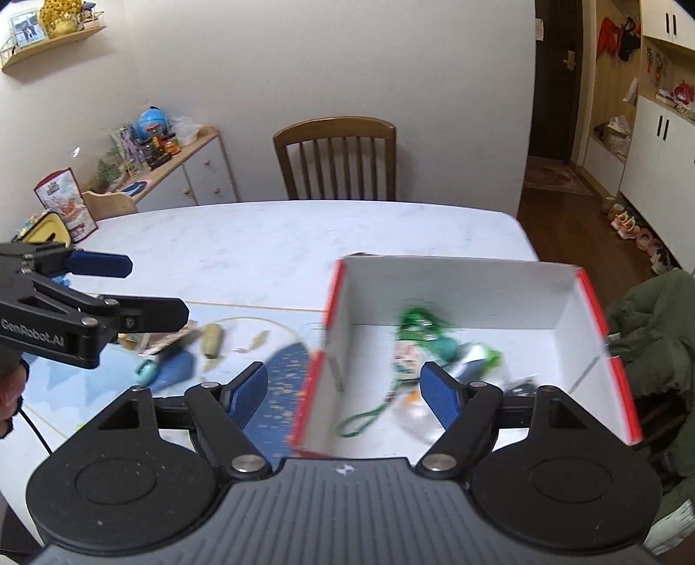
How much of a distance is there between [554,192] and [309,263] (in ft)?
7.803

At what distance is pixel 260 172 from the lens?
1.347 metres

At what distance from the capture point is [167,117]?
1144 mm

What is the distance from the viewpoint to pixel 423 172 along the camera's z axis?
1.250 m

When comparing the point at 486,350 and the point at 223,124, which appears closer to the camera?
the point at 486,350

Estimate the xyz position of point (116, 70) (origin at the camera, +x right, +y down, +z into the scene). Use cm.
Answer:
(-96.6, -93.0, 87.8)

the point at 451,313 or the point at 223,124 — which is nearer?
the point at 451,313

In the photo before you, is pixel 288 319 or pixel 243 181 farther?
pixel 243 181

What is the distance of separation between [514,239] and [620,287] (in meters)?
1.484

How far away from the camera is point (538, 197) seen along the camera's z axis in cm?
201.2

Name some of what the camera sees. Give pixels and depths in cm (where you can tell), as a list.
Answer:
- clear plastic bag (473,360)
- blue pouch (176,370): 39.5 cm
- red-sided box (456,296): 36.1 cm
- green jacket (651,338)
- low sideboard (191,169): 106.9 cm
- wooden chair (336,156): 117.4 cm

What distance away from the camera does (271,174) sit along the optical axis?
1348 mm

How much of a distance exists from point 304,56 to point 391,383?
1163mm

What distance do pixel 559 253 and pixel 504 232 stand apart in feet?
4.660

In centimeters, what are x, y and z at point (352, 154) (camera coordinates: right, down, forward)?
(3.2, -51.4, 115.9)

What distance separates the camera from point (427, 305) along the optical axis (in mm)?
378

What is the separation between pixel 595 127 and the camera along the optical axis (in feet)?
6.244

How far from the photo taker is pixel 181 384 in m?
0.377
